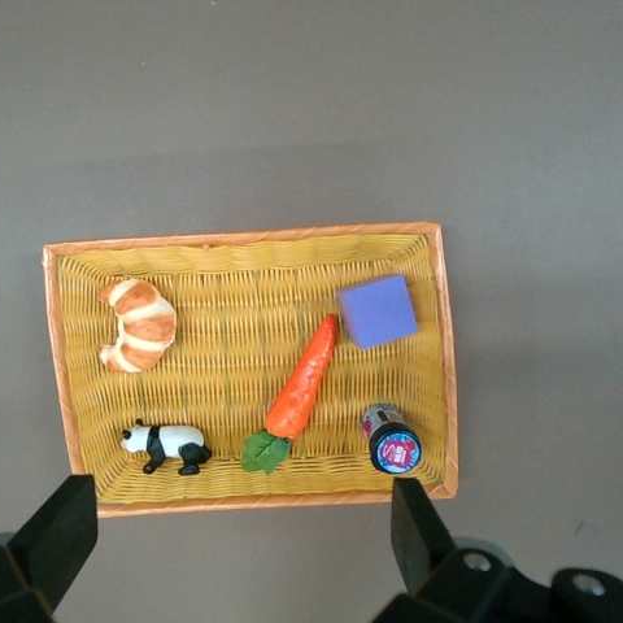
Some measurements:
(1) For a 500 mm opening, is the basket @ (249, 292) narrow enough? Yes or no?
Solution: yes
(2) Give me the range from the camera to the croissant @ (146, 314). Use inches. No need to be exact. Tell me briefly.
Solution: The depth of the croissant @ (146, 314) is 20 in.
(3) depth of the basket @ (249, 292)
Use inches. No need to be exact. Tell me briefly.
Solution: From the viewpoint of this photo, the basket @ (249, 292) is 22 in away.
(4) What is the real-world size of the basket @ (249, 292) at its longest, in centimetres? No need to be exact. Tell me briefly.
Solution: The span of the basket @ (249, 292) along its longest direction is 40 cm.
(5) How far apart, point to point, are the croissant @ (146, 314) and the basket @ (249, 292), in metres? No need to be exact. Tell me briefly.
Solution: The distance of the croissant @ (146, 314) from the basket @ (249, 292) is about 0.12 m.
